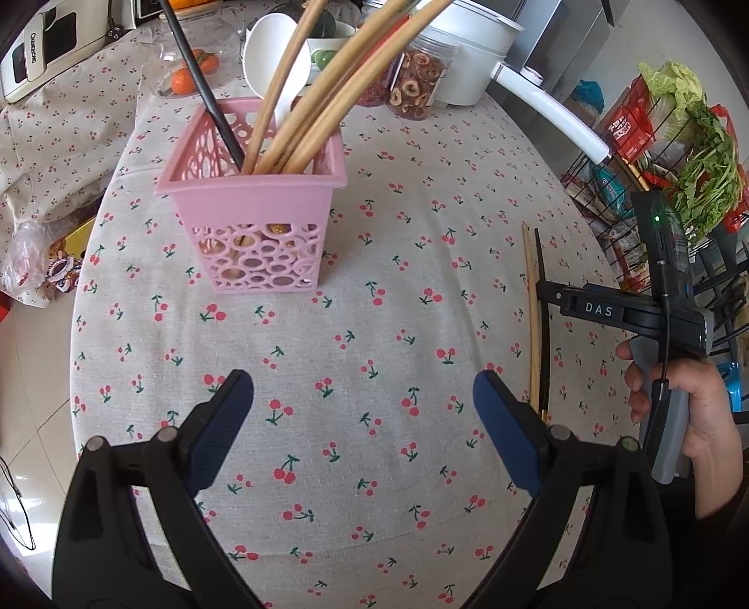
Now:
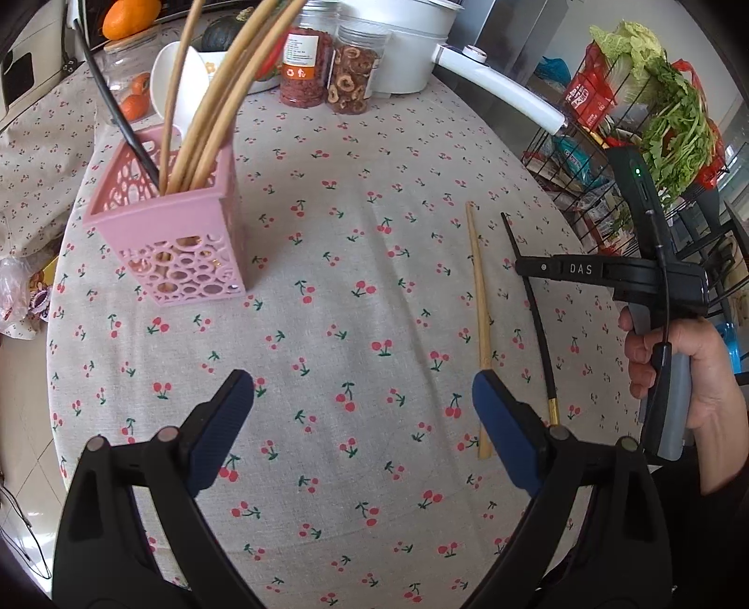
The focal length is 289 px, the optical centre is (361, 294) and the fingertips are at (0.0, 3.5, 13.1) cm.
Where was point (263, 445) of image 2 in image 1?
[325, 447]
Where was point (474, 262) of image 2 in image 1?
[527, 280]
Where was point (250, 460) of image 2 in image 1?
[310, 462]
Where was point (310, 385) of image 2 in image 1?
[377, 389]
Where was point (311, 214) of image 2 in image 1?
[379, 215]
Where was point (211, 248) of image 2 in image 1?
[300, 238]
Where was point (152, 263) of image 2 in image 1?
[227, 246]
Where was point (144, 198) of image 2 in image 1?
[216, 174]
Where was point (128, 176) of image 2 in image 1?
[204, 147]
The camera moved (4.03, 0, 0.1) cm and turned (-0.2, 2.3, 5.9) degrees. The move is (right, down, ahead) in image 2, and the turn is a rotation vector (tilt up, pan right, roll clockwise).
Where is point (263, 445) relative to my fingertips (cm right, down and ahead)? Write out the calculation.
Match in image 1: (325, 447)
Lens distortion: too large to triangulate
Estimated depth ≈ 14.6 cm
Right of the camera ≈ -5.8 cm
Down from the camera ≈ 8.9 cm
Offset = (right, down, depth) - fingertips = (-5.8, 8.9, 14.6) - (0.0, 3.5, 13.1) = (-5.8, 5.4, 1.5) cm
Between the fingers? no
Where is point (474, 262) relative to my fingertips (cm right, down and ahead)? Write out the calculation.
Match in image 1: (527, 280)
Lens distortion: too large to triangulate
Estimated depth ≈ 24.1 cm
Right of the camera ≈ 10.0 cm
Down from the camera ≈ -2.9 cm
Offset = (right, down, depth) - fingertips = (10.0, -2.9, 24.1) - (0.0, 3.5, 13.1) = (10.0, -6.4, 11.0) cm
Between the fingers? no
